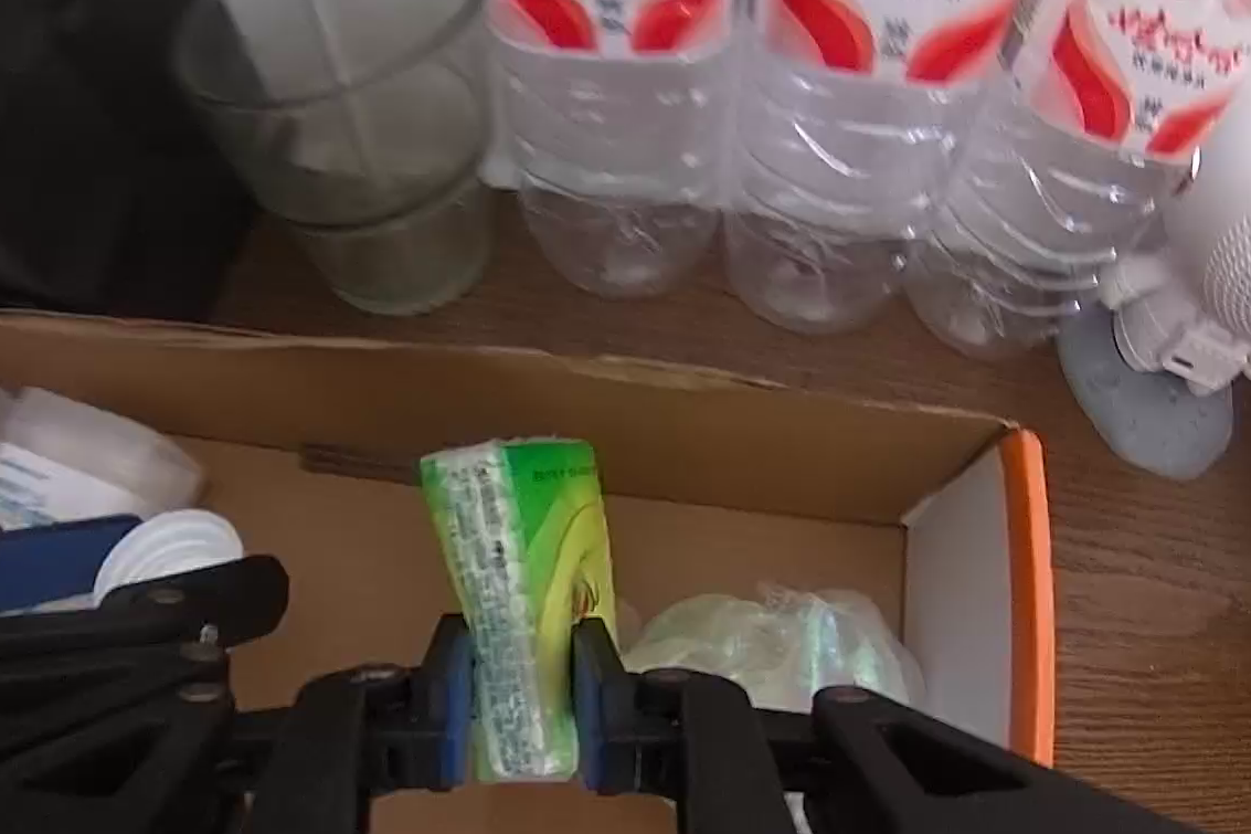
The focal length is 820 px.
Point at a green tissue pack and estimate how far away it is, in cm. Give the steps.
Position in the image: (519, 565)
Opposite edges: (503, 441), (564, 780)
Size in the image = √((564 − 503)² + (780 − 441)²) = 344 px
Actual size ≈ 5.9 cm
Depth = focal length × actual size ÷ size in the image = 820 × 5.9 ÷ 344 = 14.1 cm
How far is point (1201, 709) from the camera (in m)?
0.185
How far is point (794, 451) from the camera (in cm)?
19.1
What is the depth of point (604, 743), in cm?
9.6
